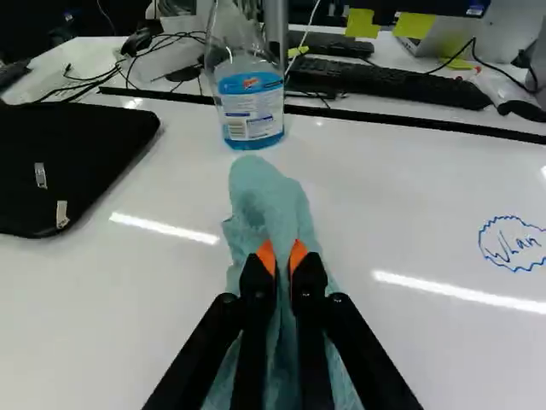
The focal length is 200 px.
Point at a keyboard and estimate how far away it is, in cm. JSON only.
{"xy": [311, 74], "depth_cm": 45.3}
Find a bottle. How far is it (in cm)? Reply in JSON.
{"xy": [243, 72], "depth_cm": 26.9}
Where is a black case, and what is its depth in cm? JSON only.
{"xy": [84, 144], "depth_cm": 30.6}
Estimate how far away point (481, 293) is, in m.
0.218
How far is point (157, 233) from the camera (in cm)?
25.9
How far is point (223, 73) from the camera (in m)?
0.270
